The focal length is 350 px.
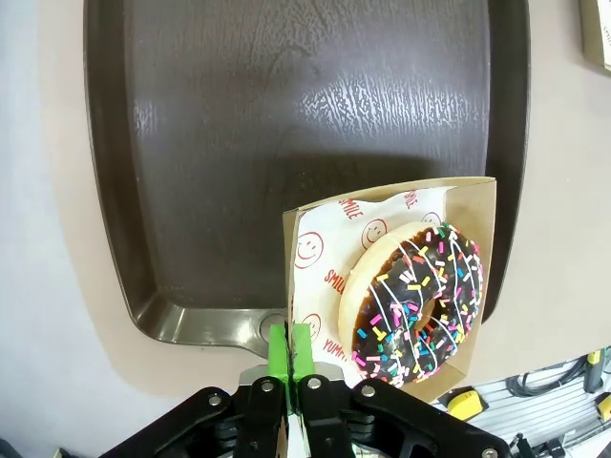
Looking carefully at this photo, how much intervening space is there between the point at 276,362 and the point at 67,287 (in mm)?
254

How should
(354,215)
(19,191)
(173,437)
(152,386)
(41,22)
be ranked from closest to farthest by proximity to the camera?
(173,437), (354,215), (41,22), (19,191), (152,386)

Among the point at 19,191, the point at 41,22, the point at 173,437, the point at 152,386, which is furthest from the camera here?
the point at 152,386

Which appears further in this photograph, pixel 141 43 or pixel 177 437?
pixel 141 43

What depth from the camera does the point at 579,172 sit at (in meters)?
0.229

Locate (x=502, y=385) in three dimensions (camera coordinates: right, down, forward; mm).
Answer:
(377, 277, 523)

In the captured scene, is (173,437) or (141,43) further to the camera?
(141,43)

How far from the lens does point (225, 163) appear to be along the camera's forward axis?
8.75 inches

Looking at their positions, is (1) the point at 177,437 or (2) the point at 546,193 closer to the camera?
(1) the point at 177,437

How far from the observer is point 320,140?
0.217 m

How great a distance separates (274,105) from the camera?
20.8 centimetres

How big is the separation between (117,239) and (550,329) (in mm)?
416

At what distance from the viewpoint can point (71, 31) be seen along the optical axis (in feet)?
0.597

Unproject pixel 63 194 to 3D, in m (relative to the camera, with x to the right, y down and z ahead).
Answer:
(-0.188, -0.033, 0.230)

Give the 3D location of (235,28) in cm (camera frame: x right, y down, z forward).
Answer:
(-4.0, -13.0, 18.7)

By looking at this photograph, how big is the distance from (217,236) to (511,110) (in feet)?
0.736

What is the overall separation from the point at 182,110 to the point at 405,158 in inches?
5.95

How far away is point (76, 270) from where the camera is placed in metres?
0.256

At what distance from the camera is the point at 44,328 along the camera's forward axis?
0.309 meters

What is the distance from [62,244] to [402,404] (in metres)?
0.285

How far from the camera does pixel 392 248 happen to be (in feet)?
0.521

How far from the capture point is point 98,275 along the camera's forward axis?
259mm

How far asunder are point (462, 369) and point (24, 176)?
372mm
